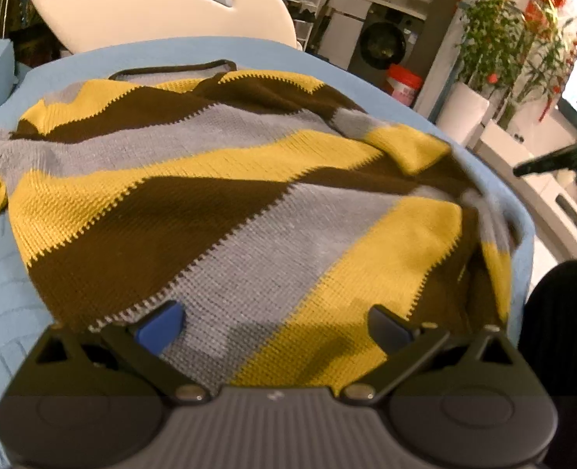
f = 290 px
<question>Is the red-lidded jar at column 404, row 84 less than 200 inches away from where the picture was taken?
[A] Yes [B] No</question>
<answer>[A] Yes</answer>
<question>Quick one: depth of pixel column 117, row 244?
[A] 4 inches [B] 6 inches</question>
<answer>[B] 6 inches</answer>
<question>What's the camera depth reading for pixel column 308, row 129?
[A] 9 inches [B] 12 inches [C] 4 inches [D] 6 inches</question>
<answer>[B] 12 inches</answer>
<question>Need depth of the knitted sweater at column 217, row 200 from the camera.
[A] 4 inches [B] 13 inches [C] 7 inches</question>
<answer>[C] 7 inches</answer>
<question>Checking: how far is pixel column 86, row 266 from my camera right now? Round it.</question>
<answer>5 inches</answer>
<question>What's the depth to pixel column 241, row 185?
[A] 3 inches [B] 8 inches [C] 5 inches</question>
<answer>[B] 8 inches</answer>
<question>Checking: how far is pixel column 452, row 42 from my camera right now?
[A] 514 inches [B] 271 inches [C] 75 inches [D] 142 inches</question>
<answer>[C] 75 inches</answer>
